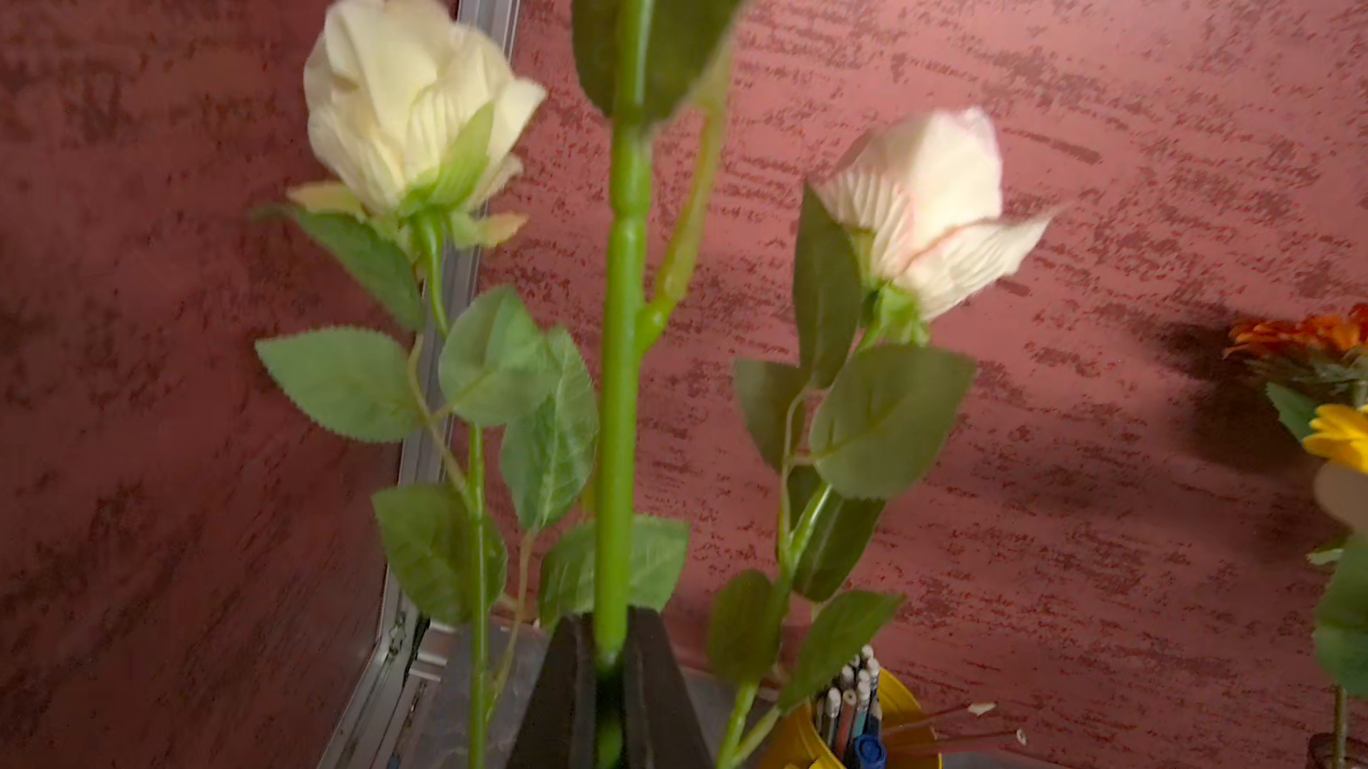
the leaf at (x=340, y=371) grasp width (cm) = 4
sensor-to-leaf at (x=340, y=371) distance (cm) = 18
